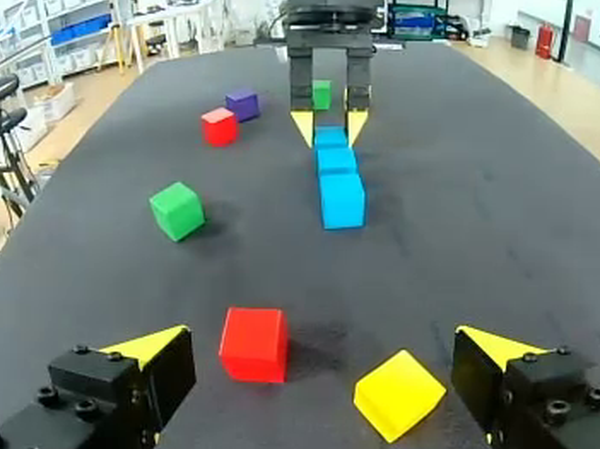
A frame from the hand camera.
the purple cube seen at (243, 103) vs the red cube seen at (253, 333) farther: The purple cube
